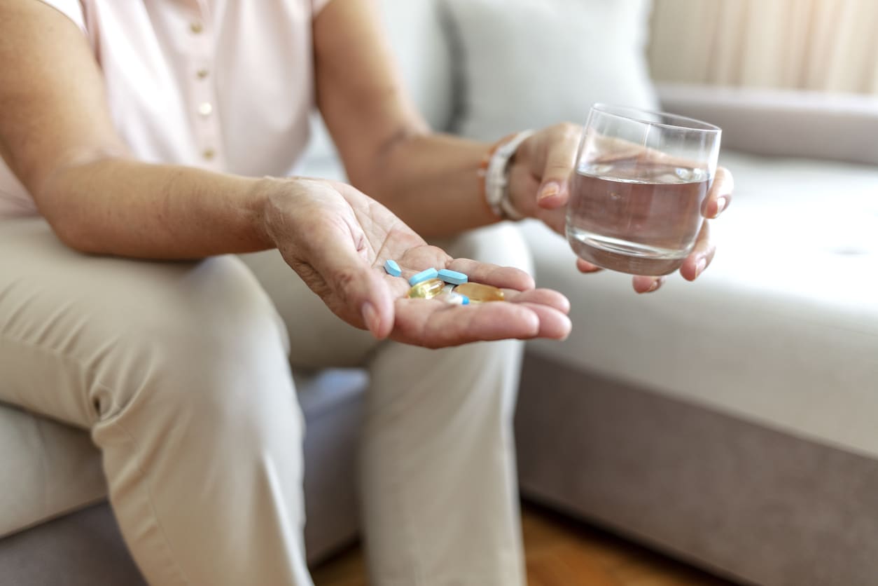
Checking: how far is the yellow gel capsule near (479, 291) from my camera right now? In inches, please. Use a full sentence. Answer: The camera is separated from the yellow gel capsule near (479, 291) by 23 in.
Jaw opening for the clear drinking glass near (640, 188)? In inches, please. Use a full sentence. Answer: Side to side, the width of the clear drinking glass near (640, 188) is about 3 in.
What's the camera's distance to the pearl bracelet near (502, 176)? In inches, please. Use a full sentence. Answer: The camera is separated from the pearl bracelet near (502, 176) by 31 in.
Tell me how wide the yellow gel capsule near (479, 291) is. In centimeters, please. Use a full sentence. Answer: The yellow gel capsule near (479, 291) is roughly 1 cm across.
